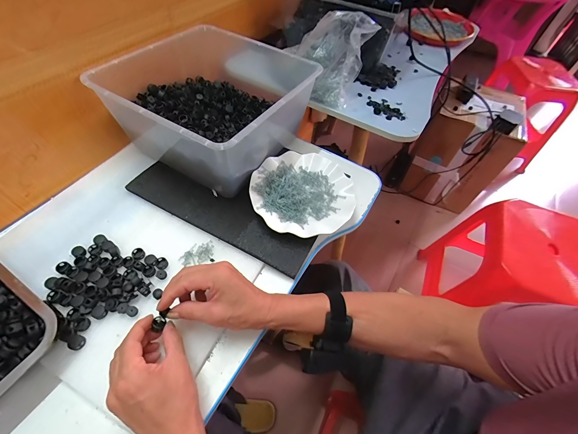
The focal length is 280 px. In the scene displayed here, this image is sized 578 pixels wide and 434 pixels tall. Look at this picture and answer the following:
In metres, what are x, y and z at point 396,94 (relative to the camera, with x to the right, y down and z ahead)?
(0.248, -0.281, 0.636)

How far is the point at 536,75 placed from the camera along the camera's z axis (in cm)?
124.5

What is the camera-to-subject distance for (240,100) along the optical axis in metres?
0.625

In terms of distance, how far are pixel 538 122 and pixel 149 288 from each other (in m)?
2.726

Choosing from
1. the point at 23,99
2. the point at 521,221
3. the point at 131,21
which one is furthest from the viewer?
the point at 521,221

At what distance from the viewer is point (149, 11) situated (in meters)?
0.497

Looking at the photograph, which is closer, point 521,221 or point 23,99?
point 23,99

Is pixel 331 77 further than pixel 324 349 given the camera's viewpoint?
Yes

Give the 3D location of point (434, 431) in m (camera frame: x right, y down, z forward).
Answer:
(0.206, 0.304, 0.391)

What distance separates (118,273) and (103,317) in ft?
0.200

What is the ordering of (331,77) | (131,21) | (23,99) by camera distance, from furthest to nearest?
(331,77)
(131,21)
(23,99)

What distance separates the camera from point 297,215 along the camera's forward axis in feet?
1.526

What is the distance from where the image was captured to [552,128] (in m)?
1.318

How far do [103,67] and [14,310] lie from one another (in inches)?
15.18

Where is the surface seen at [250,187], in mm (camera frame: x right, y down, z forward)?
(-66, -51, 481)

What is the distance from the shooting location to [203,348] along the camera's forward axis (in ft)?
1.195

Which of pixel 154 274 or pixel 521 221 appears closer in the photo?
pixel 154 274

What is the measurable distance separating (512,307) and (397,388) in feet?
0.873

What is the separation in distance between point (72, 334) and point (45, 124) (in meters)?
0.327

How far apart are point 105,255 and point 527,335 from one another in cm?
53.6

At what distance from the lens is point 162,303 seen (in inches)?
13.04

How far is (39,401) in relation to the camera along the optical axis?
321 millimetres

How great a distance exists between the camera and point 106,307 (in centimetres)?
37.3
